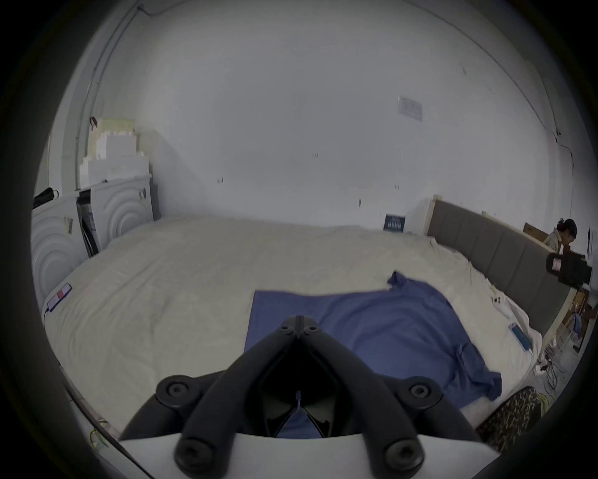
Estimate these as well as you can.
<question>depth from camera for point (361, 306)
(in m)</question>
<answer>0.447m</answer>
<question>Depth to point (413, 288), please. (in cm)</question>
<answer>51.0cm</answer>
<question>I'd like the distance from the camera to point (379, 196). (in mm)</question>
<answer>1143mm</answer>
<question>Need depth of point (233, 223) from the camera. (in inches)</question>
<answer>41.2in</answer>
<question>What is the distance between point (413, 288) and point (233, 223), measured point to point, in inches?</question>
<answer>39.4in</answer>
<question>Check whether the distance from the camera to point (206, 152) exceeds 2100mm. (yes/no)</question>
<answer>no</answer>
